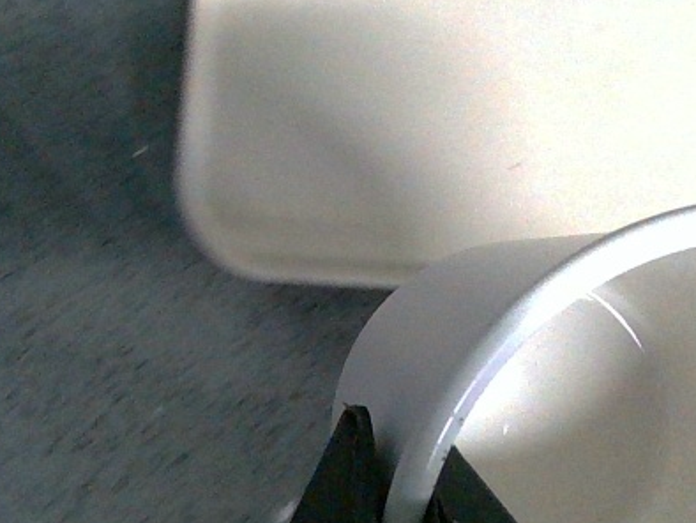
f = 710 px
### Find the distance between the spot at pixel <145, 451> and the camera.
21.1cm

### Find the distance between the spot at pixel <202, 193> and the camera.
22.6cm

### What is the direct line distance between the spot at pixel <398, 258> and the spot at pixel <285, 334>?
4.4cm

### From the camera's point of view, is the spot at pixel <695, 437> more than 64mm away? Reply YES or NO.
YES

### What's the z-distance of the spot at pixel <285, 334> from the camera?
22.4cm

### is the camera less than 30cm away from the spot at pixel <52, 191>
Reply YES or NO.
YES

